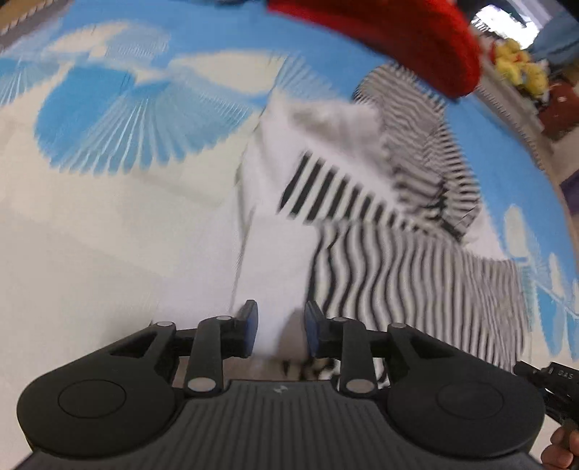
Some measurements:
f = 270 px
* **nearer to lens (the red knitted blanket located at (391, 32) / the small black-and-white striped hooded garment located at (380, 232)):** the small black-and-white striped hooded garment
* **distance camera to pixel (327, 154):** 0.275m
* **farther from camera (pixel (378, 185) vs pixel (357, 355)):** pixel (378, 185)
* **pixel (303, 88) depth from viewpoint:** 0.327m
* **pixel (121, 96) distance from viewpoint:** 0.229m
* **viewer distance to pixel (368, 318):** 0.220m
